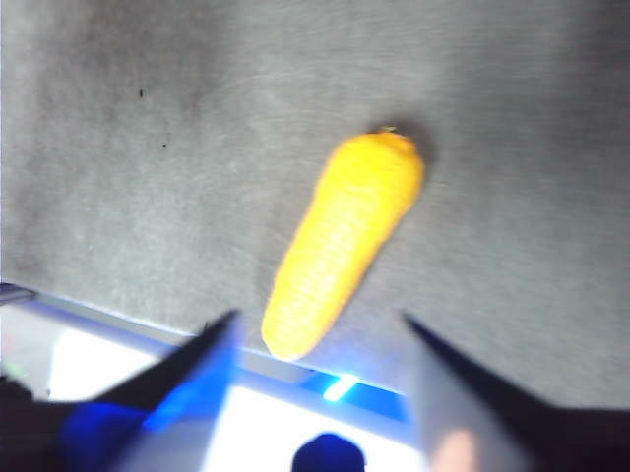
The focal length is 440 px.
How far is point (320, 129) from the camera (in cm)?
25.0
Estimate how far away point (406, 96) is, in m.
0.231
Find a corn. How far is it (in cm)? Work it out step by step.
Pixel: (346, 244)
Edges: (264, 341), (401, 135)
Apparent size = sqrt((401 - 264)^2 + (341 - 135)^2) = 247 px
Actual size: about 13.4 cm
Distance = focal length * actual size / apparent size = 440 * 13.4 / 247 = 23.9 cm
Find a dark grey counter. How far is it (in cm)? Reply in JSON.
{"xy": [129, 176], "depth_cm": 30.5}
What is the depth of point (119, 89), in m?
0.301
